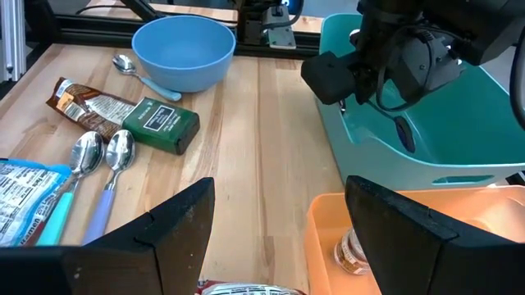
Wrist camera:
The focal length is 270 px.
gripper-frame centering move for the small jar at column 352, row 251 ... right 75 mm, down 126 mm
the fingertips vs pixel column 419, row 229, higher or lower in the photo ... higher
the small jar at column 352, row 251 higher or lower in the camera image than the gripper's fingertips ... lower
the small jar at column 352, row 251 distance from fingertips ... 180 mm
